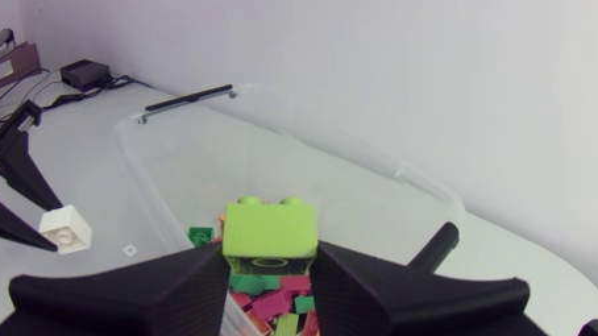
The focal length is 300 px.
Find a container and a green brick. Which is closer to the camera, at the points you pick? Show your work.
Container: at (365, 183), depth ≈ 28.4 cm
Green brick: at (269, 232), depth ≈ 9.2 cm
Depths: 9.2 < 28.4
Closer: green brick
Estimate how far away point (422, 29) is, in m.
0.376
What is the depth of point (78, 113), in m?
0.678
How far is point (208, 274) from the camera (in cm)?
7.6
